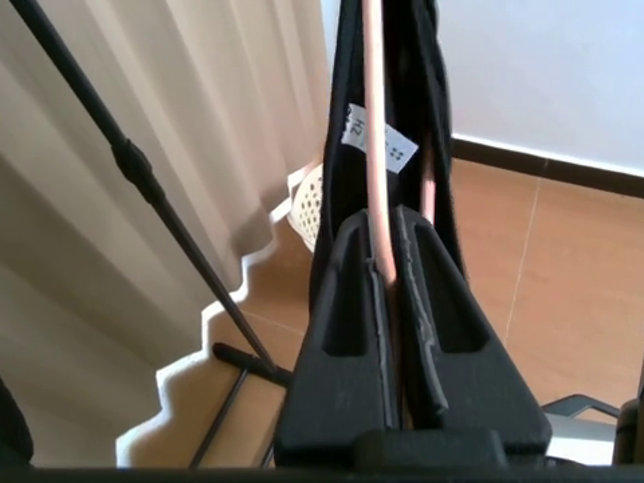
How big is the depth gap between the spot at <269, 232> and the spot at <102, 69>? (in metres) Number only.
=> 0.72
How far into the scene is the spot at <239, 234>, counting from the camera? (in metres) Number only.
=> 1.27
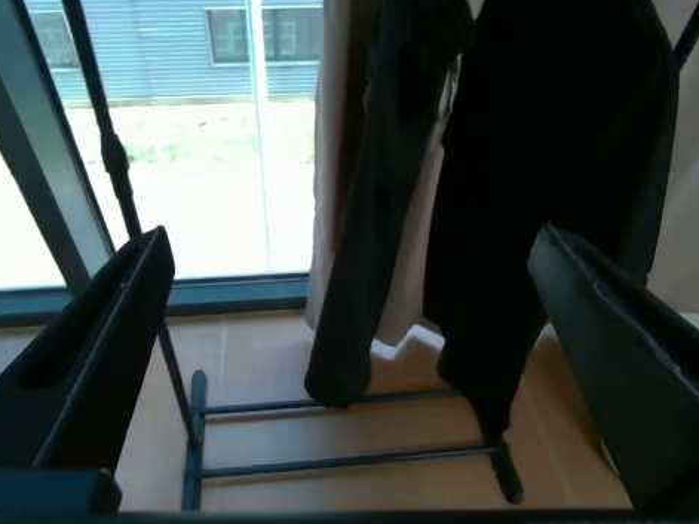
How big is the depth gap between the spot at <263, 313> and the spot at <404, 435>? (in metres) Number only.
=> 0.31
How far into the scene is the spot at <459, 429>, counting from the camera? (in metres) Number only.
=> 1.26
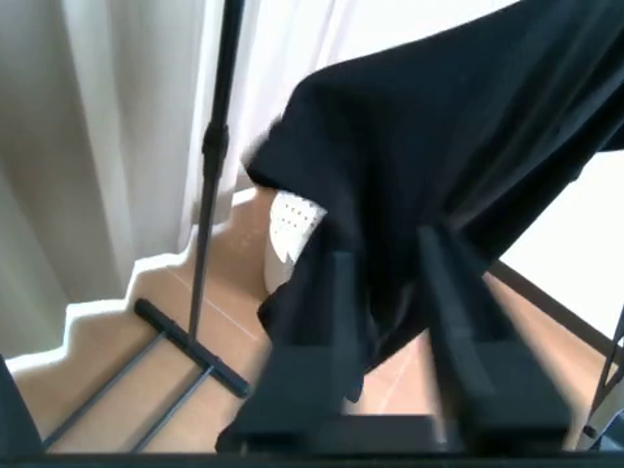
How big is the depth gap between the spot at <177, 146> and the spot at <78, 177>? (in metres) Number only.
=> 0.19
How far into the scene is the spot at <157, 258>, counting from the camera? (in metres) Number only.
=> 1.29
